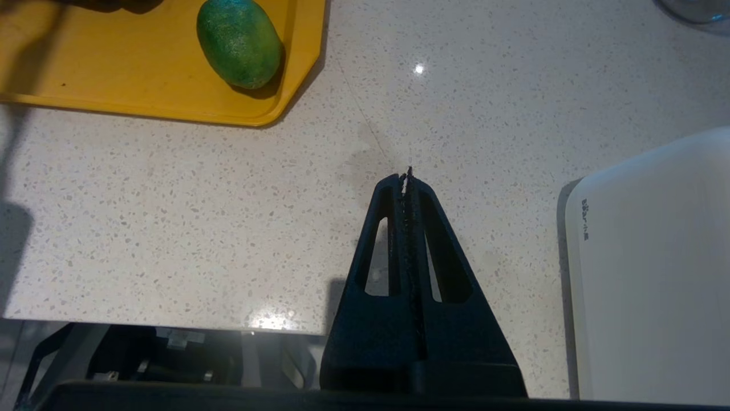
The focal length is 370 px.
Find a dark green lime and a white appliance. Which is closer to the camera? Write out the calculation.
Dark green lime: at (239, 41), depth ≈ 27.5 cm
White appliance: at (650, 268), depth ≈ 22.8 cm
Depths: 22.8 < 27.5
Closer: white appliance
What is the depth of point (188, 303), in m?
0.281
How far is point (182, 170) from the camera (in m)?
0.304
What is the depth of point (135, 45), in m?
0.324
